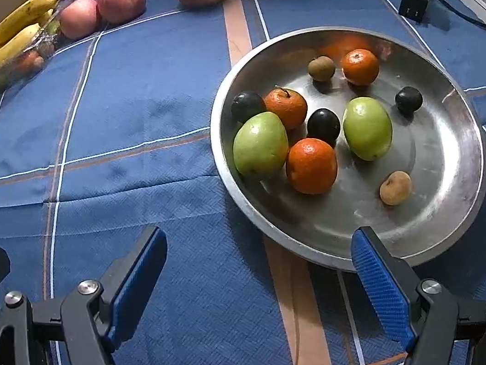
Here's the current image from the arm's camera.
Query: Please estimate how far the green fruit at column 366, row 122 lies from the steel bowl at column 437, row 147. [meters]
Result: About 0.09 m
Query: What distance is the green fruit at column 366, row 122 from the camera at in meters?
Result: About 0.20 m
Query: is the orange at column 310, row 161 thinner than 0.074 m across
Result: Yes
